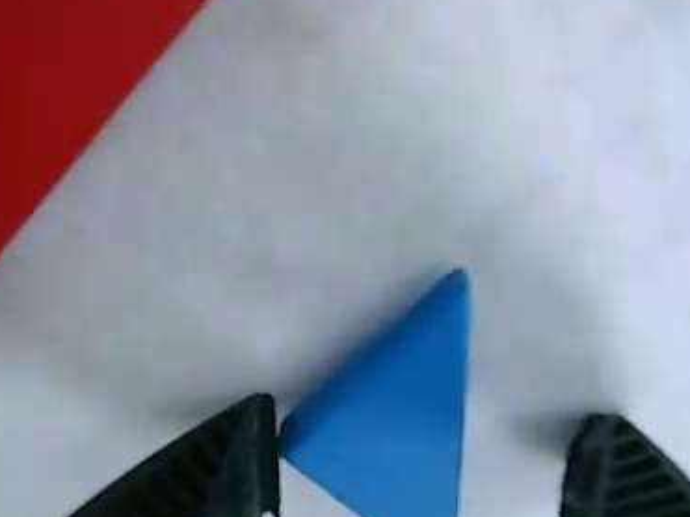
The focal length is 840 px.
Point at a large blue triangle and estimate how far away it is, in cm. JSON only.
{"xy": [372, 437], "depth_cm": 11.6}
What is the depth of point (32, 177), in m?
0.101
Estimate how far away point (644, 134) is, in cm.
9.9
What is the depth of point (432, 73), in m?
0.098
